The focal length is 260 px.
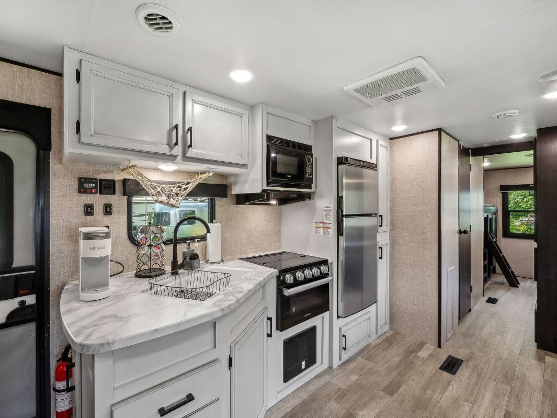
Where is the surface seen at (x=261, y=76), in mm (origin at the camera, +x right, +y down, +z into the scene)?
(-119, -873, 1735)

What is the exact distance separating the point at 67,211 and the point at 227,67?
4.45 feet

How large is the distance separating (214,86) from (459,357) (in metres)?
3.43

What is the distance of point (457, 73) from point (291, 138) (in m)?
1.26

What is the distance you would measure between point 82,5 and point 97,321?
53.1 inches

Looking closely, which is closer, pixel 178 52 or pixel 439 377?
pixel 178 52

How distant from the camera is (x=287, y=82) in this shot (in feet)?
6.01

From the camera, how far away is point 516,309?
404cm

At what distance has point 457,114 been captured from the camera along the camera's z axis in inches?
98.6

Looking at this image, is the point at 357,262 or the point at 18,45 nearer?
the point at 18,45

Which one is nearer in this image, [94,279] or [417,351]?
[94,279]

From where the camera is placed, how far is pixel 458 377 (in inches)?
96.1

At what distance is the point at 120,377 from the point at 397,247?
3025 mm

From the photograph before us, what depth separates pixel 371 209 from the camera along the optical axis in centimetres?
284

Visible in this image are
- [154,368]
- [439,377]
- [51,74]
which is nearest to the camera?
[154,368]

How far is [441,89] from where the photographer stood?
1960mm

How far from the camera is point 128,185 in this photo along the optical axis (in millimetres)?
1829

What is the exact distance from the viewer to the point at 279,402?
2085 millimetres

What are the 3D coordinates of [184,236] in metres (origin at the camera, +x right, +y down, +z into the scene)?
(-0.80, 0.23, 2.20)

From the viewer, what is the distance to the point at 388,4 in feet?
3.76

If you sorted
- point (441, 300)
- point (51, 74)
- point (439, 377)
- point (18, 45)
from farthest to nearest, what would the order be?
1. point (441, 300)
2. point (439, 377)
3. point (51, 74)
4. point (18, 45)

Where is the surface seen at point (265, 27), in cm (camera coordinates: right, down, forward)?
(-6, -88, 127)

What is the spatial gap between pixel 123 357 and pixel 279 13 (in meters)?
1.57
